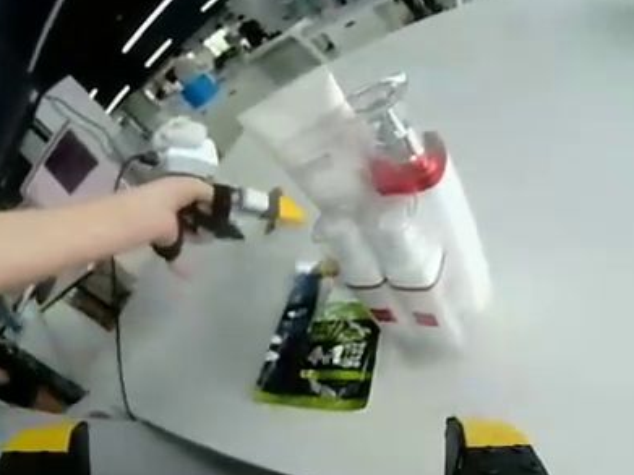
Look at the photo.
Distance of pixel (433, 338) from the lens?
The camera is separated from pixel (433, 338) by 20.3 centimeters.

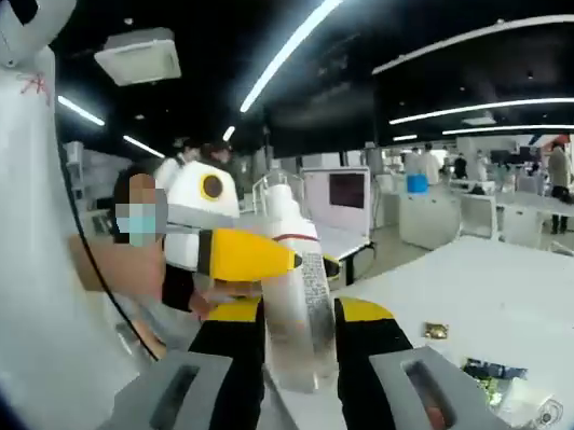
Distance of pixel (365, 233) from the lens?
The camera is separated from pixel (365, 233) by 72.3 centimeters.

